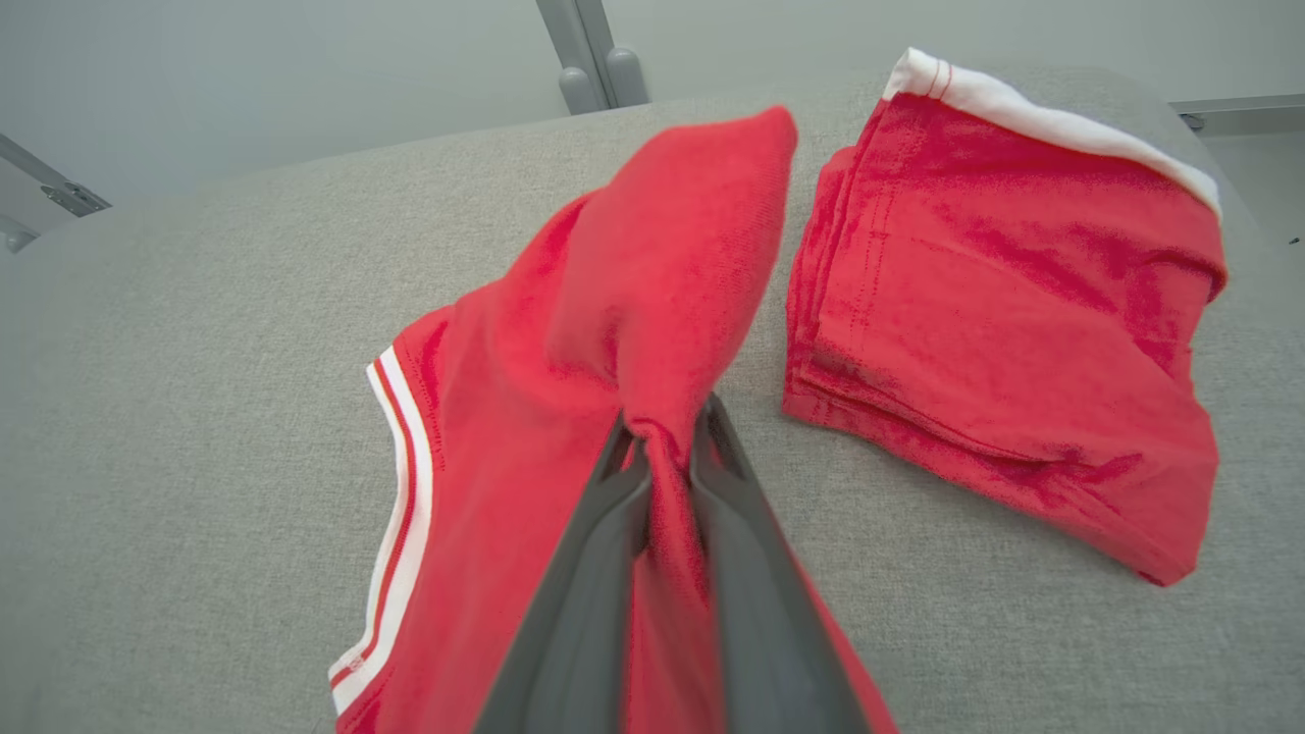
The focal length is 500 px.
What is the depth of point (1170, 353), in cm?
17.6
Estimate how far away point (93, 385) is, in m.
0.329
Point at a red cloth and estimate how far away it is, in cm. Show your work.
Pixel: (1007, 268)
Opposite edges: (796, 262), (1192, 387)
Apparent size = √((1192 - 796)² + (387 - 262)²) = 415 px
True size ≈ 14.7 cm
Depth = focal length × true size / apparent size = 500 × 14.7 / 415 = 17.7 cm
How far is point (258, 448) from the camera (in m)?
0.265
